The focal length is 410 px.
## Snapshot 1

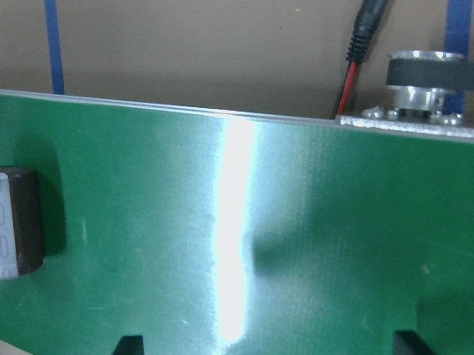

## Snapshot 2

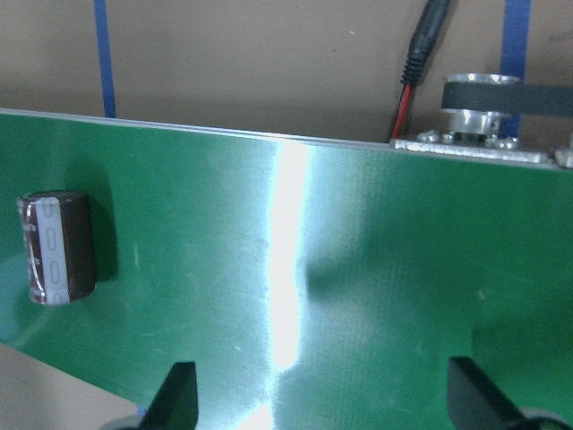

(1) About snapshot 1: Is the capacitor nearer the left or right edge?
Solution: Left.
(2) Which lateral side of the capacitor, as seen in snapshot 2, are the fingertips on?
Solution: Right.
